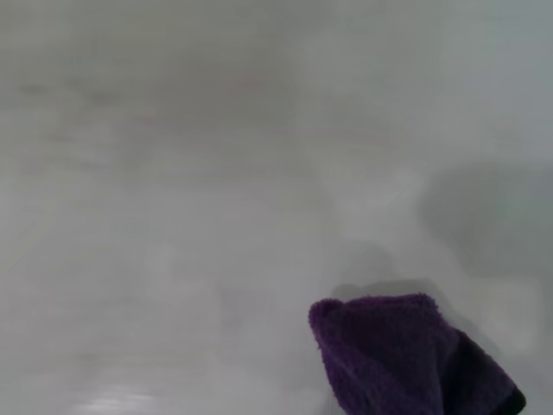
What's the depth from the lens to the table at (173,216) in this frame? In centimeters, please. Its depth is about 25 cm.
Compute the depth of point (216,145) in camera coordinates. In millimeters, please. About 249 mm from the camera.
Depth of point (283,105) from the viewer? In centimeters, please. Point (283,105) sits about 25 cm away.
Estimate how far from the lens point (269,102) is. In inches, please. It's 10 in away.
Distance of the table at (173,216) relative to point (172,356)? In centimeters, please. Roughly 6 cm in a straight line.
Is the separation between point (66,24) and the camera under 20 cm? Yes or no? No
